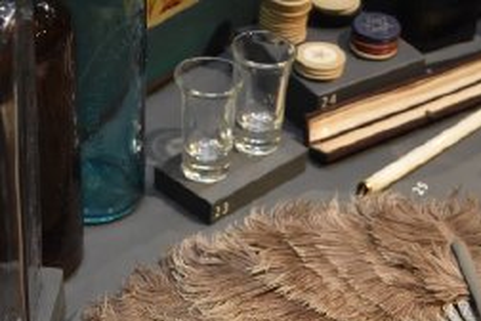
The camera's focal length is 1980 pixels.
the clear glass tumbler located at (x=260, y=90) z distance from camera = 1.4 meters
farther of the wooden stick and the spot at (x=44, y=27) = the wooden stick
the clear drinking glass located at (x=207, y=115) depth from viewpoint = 1.3 meters
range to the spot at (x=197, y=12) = 1.4 meters
